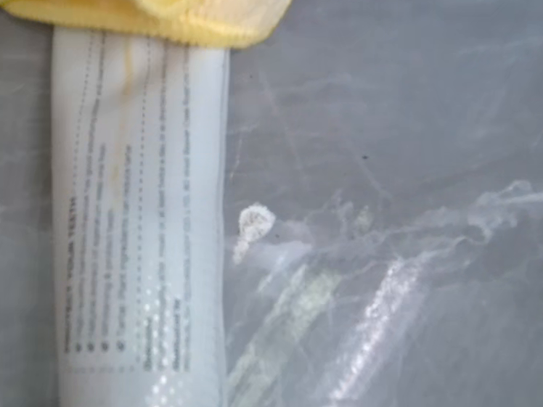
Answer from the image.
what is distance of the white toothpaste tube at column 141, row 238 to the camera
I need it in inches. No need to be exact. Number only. 3
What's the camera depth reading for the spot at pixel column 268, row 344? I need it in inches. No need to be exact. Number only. 4
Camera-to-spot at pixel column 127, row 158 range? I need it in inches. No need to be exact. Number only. 4
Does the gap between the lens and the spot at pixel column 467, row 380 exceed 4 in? Yes
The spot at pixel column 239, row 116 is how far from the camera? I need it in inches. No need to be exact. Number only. 5
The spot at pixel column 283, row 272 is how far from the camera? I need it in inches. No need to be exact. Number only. 5
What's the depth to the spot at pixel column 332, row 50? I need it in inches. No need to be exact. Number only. 5
